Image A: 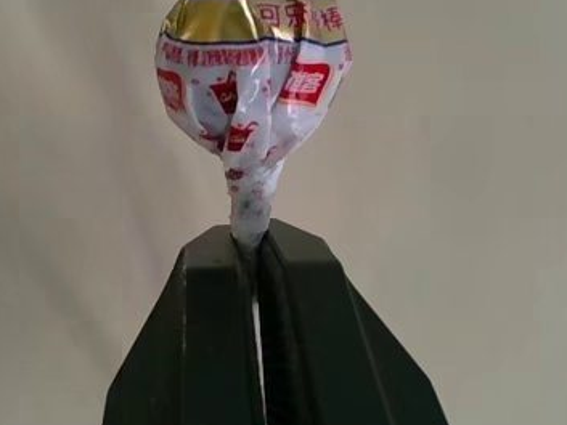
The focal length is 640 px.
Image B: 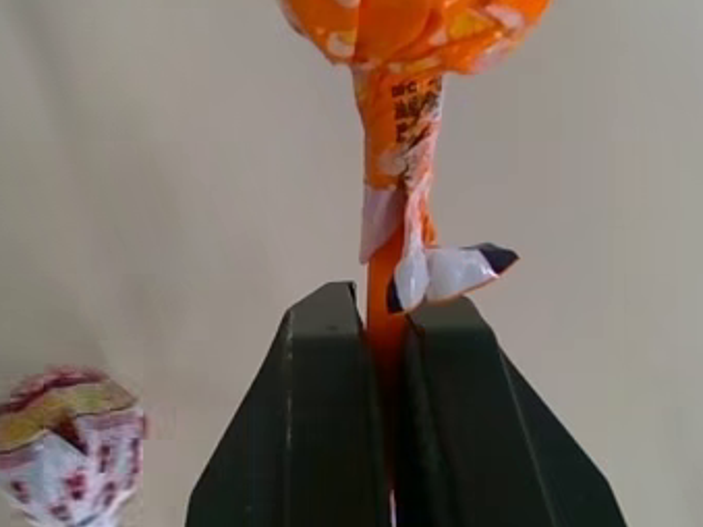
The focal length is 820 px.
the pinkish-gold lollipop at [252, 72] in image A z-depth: 7.9 centimetres
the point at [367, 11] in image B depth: 7.4 centimetres
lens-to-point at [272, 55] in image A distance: 7.9 centimetres
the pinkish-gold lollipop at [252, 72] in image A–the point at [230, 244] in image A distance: 2.4 centimetres
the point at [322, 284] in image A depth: 7.8 centimetres
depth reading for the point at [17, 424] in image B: 14.7 centimetres
